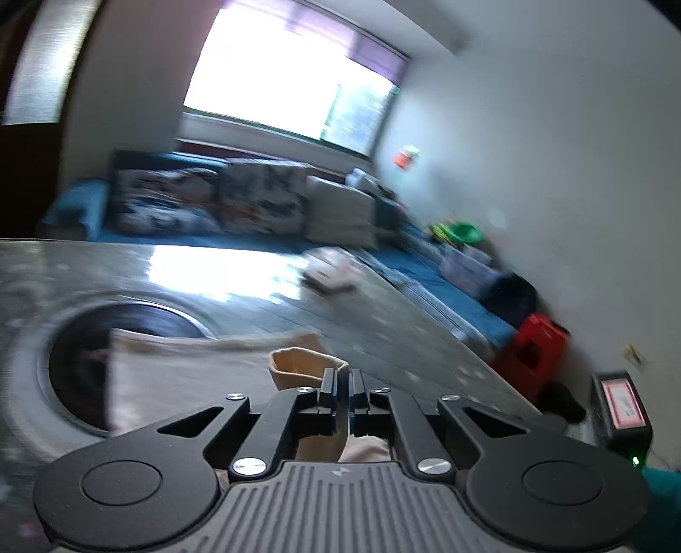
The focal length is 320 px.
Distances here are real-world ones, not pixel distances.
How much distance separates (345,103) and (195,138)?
5.151 feet

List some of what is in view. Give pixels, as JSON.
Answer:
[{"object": "blue sofa", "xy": [164, 240]}, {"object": "bright window", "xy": [289, 81]}]

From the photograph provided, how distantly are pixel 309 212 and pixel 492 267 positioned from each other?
4.606 feet

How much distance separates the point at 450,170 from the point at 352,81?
1.396 metres

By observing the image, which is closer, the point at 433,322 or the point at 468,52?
the point at 433,322

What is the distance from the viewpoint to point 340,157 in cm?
296.4

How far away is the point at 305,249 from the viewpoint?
1891 millimetres

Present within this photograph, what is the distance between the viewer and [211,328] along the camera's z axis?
0.410 meters

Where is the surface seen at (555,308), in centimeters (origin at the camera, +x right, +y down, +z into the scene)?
(145.1, 5.8, 182.0)

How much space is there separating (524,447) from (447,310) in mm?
1759

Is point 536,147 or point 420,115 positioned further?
point 420,115

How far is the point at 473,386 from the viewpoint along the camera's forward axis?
491 millimetres

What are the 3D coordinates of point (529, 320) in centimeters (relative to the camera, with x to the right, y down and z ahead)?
(116.3, 12.7, 173.6)

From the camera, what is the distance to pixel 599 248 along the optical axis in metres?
1.558

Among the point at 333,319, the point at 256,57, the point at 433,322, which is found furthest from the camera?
the point at 256,57

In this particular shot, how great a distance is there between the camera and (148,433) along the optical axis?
6.5 cm

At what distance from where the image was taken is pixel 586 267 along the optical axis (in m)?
1.638

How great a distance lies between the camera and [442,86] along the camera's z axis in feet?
8.090
